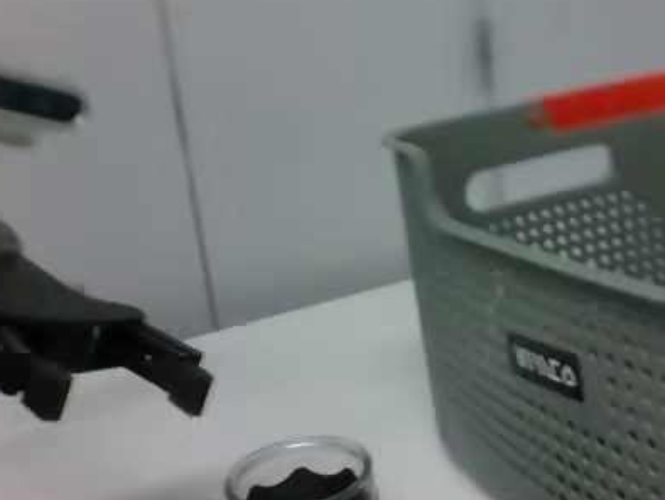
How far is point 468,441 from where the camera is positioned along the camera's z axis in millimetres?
578

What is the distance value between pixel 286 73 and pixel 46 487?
448mm

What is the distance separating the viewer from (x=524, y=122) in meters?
0.646

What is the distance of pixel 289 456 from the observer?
1.963ft

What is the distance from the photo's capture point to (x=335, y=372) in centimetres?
78.4

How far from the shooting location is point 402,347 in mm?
811

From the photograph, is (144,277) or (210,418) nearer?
(210,418)

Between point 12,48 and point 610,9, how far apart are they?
1.699 feet

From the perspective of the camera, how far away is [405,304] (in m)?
0.903

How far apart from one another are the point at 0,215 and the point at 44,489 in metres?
0.345

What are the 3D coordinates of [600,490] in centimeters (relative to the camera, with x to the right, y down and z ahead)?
(11.8, 10.6, 45.7)

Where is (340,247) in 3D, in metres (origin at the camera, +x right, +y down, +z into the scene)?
(0.008, -0.002, 1.016)

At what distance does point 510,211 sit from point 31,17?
1.613 feet

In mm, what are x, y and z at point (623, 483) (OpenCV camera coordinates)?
(124, 99, 440)

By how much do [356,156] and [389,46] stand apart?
11.1 centimetres

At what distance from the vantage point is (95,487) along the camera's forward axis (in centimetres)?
67.0

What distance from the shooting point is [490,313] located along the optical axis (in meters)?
0.511

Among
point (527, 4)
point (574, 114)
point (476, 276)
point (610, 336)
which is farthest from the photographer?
point (527, 4)

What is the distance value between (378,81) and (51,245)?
0.344m

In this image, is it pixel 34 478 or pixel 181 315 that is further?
pixel 181 315

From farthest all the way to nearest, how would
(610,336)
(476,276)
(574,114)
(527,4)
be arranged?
(527,4), (574,114), (476,276), (610,336)

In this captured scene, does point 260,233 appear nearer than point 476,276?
No

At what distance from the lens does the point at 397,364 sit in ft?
2.554
